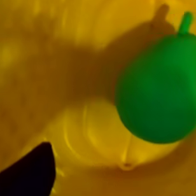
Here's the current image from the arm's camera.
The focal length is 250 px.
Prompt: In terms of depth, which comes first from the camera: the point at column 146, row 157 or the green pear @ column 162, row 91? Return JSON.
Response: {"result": "green pear @ column 162, row 91"}

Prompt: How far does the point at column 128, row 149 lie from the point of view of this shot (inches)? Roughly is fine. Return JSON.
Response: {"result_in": 9}

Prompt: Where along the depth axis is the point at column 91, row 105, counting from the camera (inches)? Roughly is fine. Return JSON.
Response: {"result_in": 8}

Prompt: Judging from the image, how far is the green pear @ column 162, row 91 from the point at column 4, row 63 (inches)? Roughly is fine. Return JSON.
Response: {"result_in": 4}

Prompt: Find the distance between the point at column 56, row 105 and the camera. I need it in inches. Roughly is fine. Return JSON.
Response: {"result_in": 8}

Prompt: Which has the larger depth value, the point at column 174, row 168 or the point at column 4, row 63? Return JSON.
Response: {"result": "point at column 174, row 168"}

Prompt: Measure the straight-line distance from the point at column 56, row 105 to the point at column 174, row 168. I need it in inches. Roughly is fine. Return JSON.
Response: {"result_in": 5}

